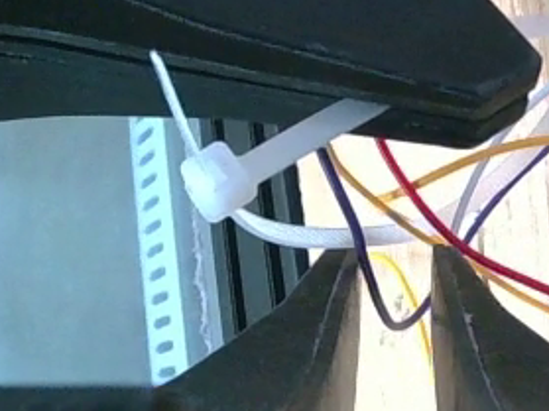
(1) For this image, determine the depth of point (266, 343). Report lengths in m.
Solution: Around 0.097 m.
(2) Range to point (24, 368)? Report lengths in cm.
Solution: 55.1 cm from the camera.
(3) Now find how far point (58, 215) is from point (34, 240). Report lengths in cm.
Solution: It comes to 5.4 cm.
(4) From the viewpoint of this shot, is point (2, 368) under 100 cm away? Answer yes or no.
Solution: Yes.
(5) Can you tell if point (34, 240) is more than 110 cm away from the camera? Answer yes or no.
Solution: No.
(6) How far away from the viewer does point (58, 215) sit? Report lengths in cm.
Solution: I'd estimate 49.9 cm.
